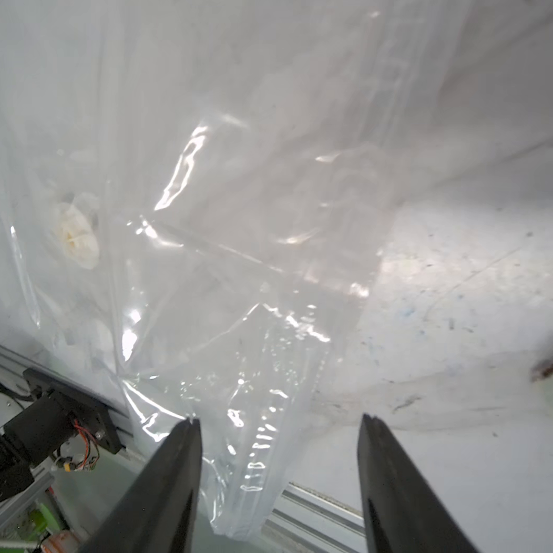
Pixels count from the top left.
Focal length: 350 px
Does the vacuum bag seen at <143, 96> lie on the left-hand or right-hand side of the gripper? left
Still short of the vacuum bag seen at <143, 96> after the jaws advance 0.07 metres straight ahead? yes
Relative to the claw's center line in the wrist camera, how far up or down is the vacuum bag seen at <143, 96>, in m? A rough figure will do. 0.07 metres up
